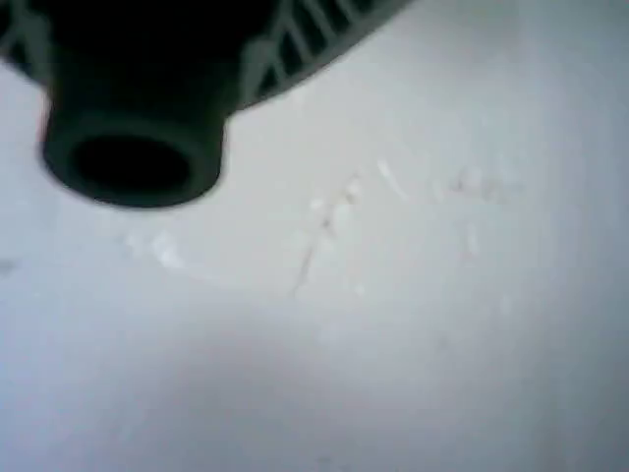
**Question:** I need the actual distance from pixel x=29, y=91 to pixel x=241, y=277, not the on-screen one. No need to be exact.
**Answer:** 115 mm

**Question:** From the camera, how far is pixel x=29, y=91? No need to be exact.
**Answer:** 179 mm

**Question:** How far into the scene is pixel x=241, y=277, counting from the camera? No need to be exact.
**Answer:** 210 mm

